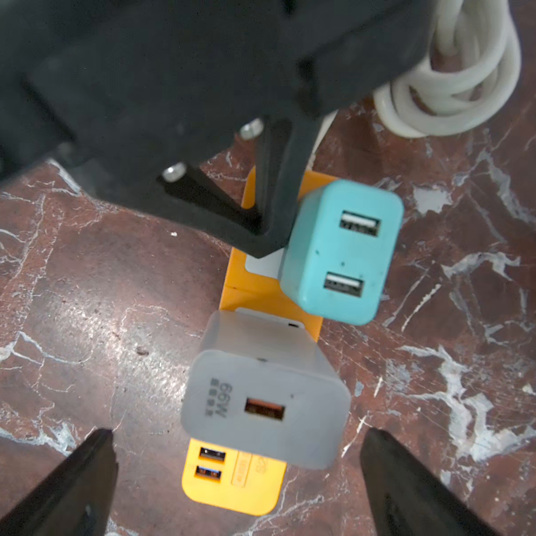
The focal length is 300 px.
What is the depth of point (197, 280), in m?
0.171
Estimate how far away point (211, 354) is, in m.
0.091
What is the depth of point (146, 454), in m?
0.181
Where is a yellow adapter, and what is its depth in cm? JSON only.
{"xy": [232, 479], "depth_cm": 14.8}
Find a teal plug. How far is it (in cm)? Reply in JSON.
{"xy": [348, 224], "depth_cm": 9.2}
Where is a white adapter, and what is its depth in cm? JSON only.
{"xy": [267, 395], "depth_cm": 9.3}
